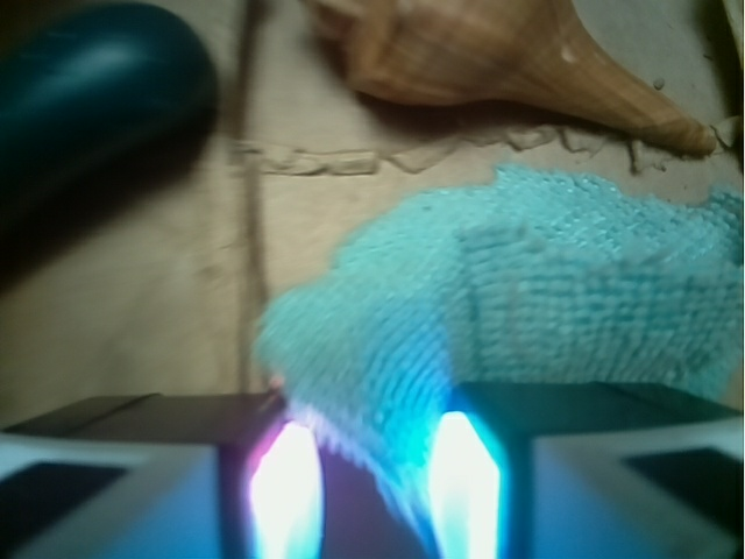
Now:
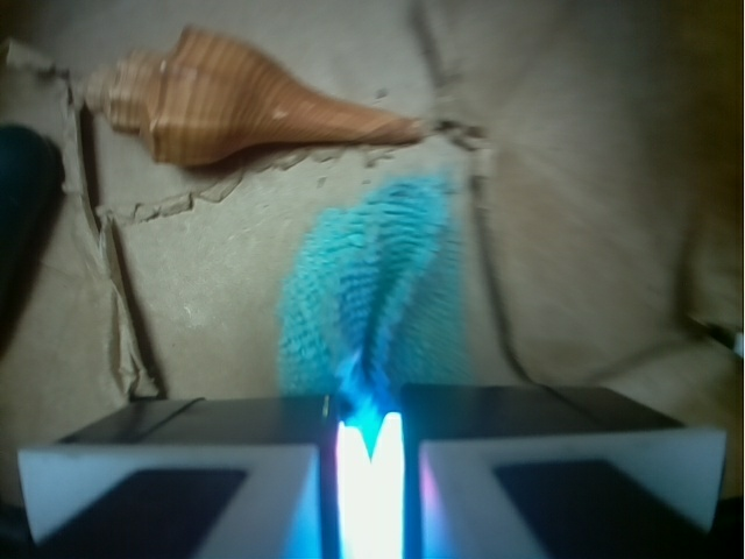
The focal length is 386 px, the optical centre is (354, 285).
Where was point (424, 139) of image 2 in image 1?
[709, 156]
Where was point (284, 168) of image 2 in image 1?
[518, 148]
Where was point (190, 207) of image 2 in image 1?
[373, 172]
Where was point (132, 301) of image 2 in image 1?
[251, 287]
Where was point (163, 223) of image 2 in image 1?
[329, 184]
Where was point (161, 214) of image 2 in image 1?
[328, 172]
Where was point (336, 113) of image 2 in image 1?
[629, 83]
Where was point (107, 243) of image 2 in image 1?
[240, 195]
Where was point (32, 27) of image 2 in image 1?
out of view
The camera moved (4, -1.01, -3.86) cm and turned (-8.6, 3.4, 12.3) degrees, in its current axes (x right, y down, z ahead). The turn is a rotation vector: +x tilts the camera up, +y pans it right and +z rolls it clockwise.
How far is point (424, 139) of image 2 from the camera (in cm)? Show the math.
Same point in image 1: (709, 156)
Lens distortion: too large to triangulate
Depth: about 10.7 cm
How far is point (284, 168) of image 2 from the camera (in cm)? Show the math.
Same point in image 1: (518, 148)
Lens distortion: small
With the camera's turn undone = (518, 148) rotated by (8.6, -3.4, -12.3) degrees = (462, 51)
Parallax in x = 462 - 284 = 178 px
Pixels from centre = 462 - 354 = 108 px
Depth = (focal length * move right - pixels from centre * move ahead) / parallax = (386 * 4 - 108 * (-3.86)) / 178 = (1544 - (-416.88)) / 178 = 1960.88 / 178 = 11.0 cm
